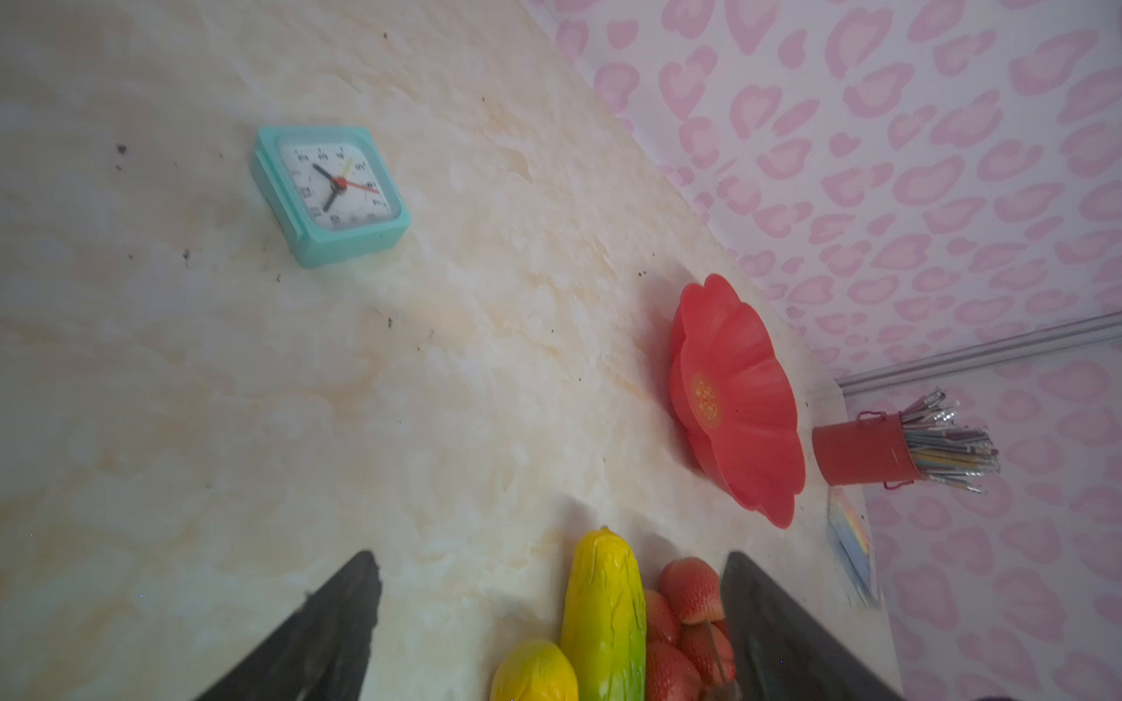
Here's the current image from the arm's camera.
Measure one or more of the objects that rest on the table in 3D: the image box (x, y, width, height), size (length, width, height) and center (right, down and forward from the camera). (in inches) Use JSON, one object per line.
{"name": "teal alarm clock", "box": [251, 127, 160, 141], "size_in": [2.5, 2.4, 1.2], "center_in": [-5.1, -3.0, 8.5]}

